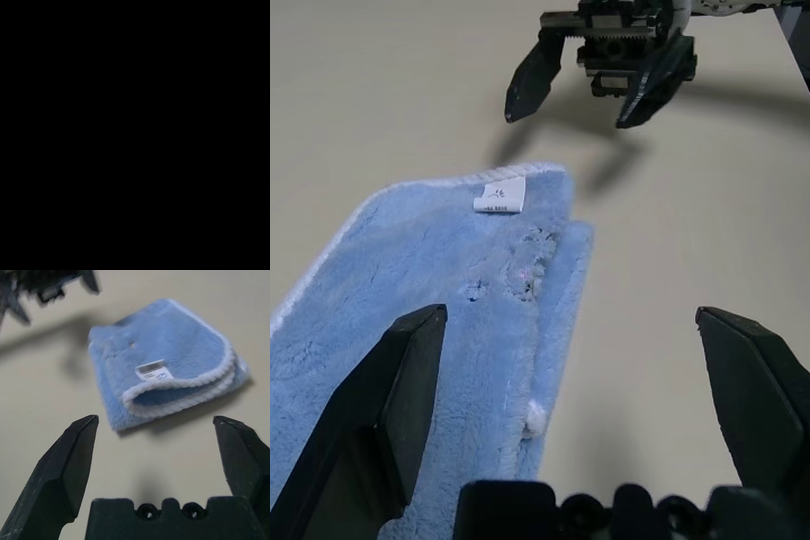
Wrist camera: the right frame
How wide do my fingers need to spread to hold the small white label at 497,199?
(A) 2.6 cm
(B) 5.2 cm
A
